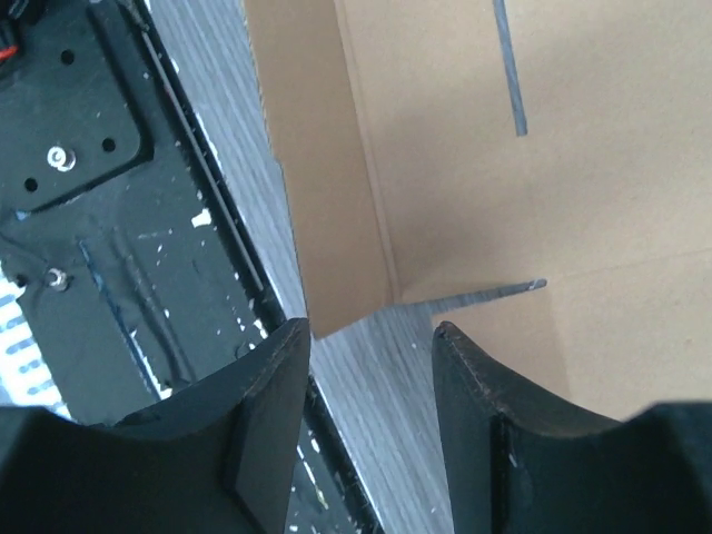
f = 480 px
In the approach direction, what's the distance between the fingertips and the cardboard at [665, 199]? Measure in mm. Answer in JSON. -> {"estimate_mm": 65}
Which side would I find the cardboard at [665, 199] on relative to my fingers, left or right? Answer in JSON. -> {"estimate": "right"}
